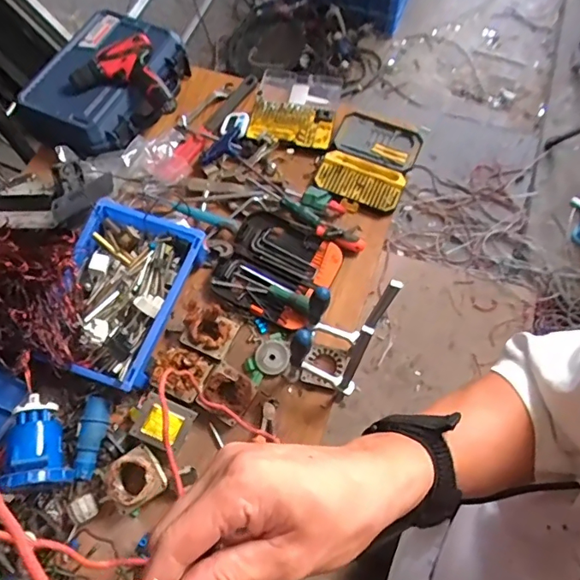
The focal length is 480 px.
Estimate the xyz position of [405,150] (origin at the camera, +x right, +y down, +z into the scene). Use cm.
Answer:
(27.2, -32.8, 111.9)

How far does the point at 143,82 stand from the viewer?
102.9 centimetres

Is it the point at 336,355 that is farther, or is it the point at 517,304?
the point at 517,304

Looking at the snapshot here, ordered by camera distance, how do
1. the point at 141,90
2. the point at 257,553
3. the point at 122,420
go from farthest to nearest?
the point at 141,90 → the point at 122,420 → the point at 257,553

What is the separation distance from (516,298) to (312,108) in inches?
44.67

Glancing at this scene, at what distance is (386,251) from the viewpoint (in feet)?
6.12

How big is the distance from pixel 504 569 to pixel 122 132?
101.8cm

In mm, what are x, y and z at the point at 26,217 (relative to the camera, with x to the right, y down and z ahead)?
(-487, -134, 885)

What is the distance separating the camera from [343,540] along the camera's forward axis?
0.22 m

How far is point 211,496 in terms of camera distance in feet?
0.69

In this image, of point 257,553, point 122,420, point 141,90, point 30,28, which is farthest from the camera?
point 30,28

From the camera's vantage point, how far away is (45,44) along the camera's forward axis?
1.68 meters

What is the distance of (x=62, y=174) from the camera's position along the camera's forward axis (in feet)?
3.02

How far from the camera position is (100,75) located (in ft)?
3.43

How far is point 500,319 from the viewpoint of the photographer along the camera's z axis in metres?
1.75

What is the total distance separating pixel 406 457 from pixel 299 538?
8.4 cm

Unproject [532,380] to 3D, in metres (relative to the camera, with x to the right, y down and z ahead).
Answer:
(0.185, 0.069, 0.364)

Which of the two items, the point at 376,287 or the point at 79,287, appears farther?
the point at 376,287

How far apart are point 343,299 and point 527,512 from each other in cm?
58.0

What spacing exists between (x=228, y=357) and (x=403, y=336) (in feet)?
3.13

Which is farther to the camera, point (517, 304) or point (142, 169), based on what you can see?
point (517, 304)

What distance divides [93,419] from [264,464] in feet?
2.22

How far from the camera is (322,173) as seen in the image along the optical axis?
1.05 metres
